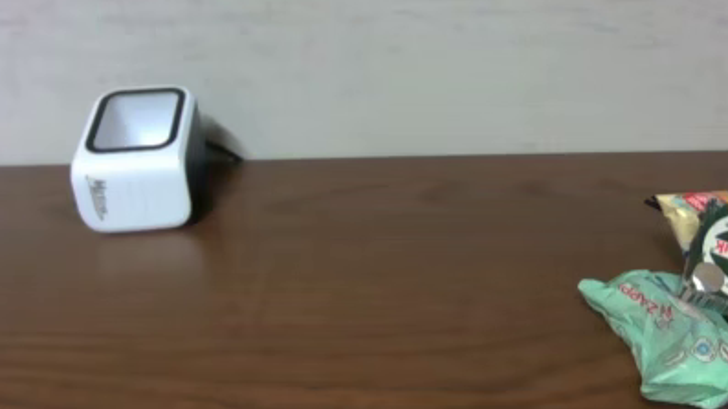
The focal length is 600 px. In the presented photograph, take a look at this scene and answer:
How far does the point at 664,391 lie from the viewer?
0.934 feet

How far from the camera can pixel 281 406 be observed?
33.0 cm

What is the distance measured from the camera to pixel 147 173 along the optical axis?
0.502m

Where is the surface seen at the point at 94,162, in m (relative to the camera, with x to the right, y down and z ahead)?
(-0.210, -0.032, 0.503)

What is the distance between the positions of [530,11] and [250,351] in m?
0.389

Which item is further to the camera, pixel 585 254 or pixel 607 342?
pixel 585 254

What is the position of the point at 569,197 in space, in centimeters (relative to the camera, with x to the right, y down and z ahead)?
(18.6, -0.7, 52.1)

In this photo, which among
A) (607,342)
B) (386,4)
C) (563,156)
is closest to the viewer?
(607,342)

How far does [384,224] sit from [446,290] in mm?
109

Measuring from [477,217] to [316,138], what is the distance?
206mm

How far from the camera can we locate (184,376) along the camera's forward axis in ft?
1.178

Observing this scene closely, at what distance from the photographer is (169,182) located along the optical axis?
0.507 m

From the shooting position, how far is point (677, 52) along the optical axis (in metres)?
0.548

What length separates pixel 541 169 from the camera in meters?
0.578

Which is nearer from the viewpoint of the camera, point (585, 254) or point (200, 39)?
point (585, 254)

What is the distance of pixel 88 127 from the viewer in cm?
52.9

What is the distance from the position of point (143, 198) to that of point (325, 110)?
0.636 ft

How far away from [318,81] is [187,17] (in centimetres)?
12.8

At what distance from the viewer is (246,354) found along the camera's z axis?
1.220 feet

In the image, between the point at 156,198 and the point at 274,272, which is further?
the point at 156,198

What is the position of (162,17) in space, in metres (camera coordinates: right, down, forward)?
(-0.180, -0.169, 0.581)

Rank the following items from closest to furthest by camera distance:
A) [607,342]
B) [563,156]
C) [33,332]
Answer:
1. [607,342]
2. [33,332]
3. [563,156]

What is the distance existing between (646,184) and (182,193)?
41.2 centimetres
